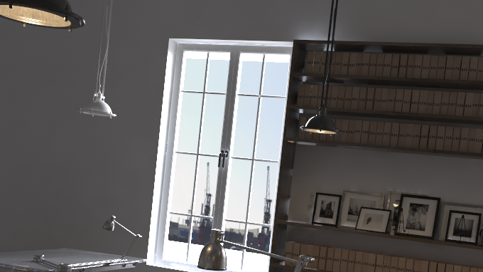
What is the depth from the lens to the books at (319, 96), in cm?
612.9
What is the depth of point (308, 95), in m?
6.143
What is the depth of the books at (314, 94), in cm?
615.1
